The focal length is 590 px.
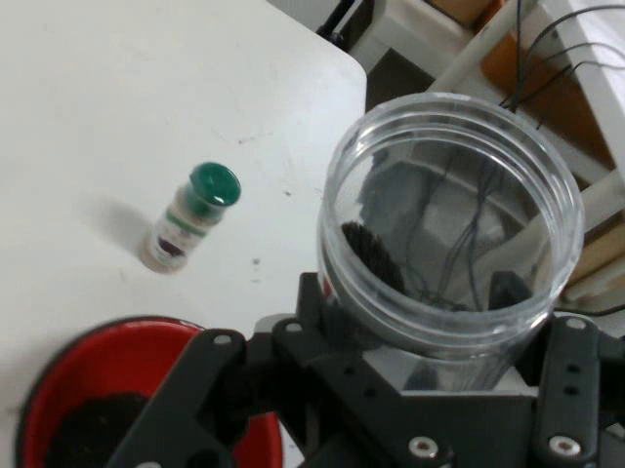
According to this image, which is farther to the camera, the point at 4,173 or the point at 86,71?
the point at 86,71

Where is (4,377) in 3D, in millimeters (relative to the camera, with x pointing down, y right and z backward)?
(89, -189, -364)

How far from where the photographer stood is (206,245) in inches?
19.70

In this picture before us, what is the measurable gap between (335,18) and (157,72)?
44.3 cm

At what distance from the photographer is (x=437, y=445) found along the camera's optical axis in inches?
3.73

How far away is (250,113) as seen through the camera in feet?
2.043

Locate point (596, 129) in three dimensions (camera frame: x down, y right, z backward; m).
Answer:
(-0.215, 0.582, -1.229)

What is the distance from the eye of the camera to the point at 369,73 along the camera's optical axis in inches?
54.40

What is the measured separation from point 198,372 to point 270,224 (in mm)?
428

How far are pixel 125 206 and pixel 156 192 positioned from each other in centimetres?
3.3

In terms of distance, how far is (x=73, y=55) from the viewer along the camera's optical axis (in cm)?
52.8

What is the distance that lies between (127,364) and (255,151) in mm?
282

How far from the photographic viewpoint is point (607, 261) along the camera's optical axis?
1.649 meters

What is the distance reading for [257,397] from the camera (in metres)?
0.142

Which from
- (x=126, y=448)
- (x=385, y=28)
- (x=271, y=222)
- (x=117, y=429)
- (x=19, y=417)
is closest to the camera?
(x=126, y=448)

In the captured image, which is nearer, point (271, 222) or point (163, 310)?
point (163, 310)

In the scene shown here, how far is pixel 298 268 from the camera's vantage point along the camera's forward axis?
0.543 metres

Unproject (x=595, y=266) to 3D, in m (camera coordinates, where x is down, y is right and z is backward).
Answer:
(0.095, 0.789, -1.672)

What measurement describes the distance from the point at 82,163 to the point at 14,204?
2.65 inches

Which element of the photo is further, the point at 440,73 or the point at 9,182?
the point at 440,73

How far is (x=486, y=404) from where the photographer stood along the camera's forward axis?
4.57 inches

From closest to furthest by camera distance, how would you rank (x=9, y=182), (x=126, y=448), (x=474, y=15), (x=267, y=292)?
(x=126, y=448)
(x=9, y=182)
(x=267, y=292)
(x=474, y=15)
